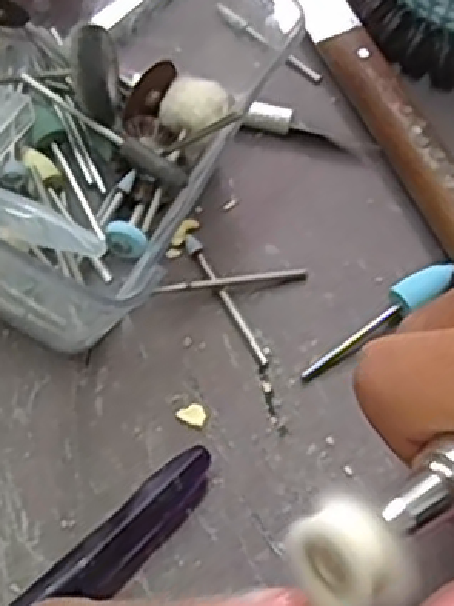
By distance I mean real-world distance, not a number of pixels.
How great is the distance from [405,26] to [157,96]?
0.287 ft

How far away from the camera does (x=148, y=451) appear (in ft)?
0.721

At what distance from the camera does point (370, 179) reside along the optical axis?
262mm

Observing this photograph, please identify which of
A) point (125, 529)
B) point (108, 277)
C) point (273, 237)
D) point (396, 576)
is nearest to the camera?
point (396, 576)

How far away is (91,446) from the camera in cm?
22.0

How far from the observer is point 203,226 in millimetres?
250

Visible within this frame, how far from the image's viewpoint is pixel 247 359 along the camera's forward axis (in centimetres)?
23.4

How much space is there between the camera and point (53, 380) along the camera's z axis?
22.6 cm

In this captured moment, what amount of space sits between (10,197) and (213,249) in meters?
0.059

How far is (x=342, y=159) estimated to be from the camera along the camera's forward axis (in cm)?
26.4

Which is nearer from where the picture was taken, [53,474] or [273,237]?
[53,474]

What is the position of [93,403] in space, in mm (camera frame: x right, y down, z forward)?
(-34, 25, 225)

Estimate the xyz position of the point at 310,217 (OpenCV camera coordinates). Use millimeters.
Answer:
(24, -25, 254)

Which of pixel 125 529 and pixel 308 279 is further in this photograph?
pixel 308 279

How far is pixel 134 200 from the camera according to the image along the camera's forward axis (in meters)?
0.239

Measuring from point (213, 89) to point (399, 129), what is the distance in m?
0.056

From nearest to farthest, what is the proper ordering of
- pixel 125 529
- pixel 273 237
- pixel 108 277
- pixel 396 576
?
1. pixel 396 576
2. pixel 125 529
3. pixel 108 277
4. pixel 273 237

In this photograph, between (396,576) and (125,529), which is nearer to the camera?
(396,576)

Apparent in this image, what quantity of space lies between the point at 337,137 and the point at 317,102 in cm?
1.5

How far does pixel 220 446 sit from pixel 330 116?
11.0 centimetres

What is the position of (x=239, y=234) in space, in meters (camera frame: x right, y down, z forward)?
(0.003, -0.020, 0.251)

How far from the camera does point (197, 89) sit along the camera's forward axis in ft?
0.780

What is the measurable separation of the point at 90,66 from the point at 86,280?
56 mm
